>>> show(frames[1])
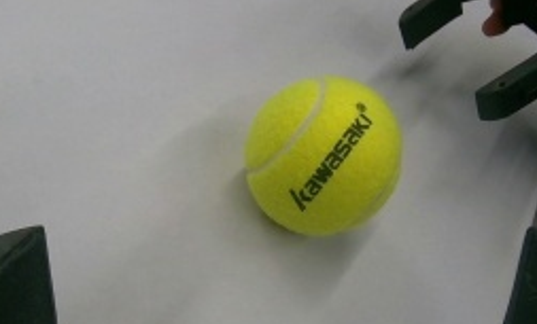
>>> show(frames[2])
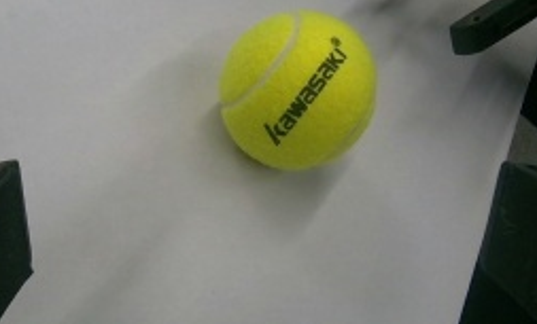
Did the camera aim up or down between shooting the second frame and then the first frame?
up
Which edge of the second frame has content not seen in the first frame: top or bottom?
bottom
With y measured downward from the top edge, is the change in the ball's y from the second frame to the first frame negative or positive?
positive
